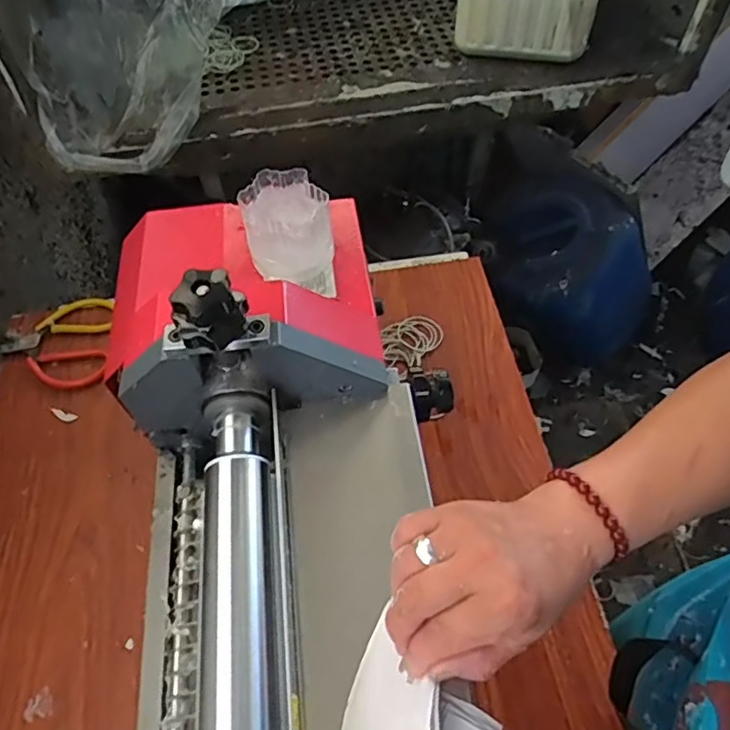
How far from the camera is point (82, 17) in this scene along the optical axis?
2.564ft

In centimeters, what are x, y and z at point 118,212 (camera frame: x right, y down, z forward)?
(-66.1, -41.0, 154.5)

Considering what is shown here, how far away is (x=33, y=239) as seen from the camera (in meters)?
1.11

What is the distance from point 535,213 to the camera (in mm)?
1265

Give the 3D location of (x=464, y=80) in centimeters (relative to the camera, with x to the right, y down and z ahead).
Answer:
(14.8, -42.2, 84.0)

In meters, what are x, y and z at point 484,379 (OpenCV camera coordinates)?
(0.138, 0.015, 0.686)

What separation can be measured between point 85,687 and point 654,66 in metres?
1.04

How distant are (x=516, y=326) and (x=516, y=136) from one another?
438 mm

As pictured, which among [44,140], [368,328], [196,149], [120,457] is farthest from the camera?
[196,149]

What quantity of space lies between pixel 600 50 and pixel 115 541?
91.6 centimetres

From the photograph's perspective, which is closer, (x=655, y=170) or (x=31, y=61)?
(x=31, y=61)

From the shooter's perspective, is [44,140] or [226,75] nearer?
[44,140]

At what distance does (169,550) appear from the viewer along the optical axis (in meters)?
0.45

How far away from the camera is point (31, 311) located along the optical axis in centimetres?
104.4

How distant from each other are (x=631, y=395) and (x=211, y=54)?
48.89 inches

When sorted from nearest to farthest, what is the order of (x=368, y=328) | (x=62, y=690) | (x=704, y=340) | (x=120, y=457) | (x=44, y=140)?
(x=368, y=328) → (x=62, y=690) → (x=120, y=457) → (x=44, y=140) → (x=704, y=340)

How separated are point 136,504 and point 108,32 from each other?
2.082 feet

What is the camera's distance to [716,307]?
149.3 centimetres

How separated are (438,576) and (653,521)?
0.470ft

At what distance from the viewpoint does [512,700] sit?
538 mm

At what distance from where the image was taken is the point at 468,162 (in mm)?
1334

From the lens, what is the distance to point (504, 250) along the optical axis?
127.0cm

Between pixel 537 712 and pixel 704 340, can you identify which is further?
pixel 704 340
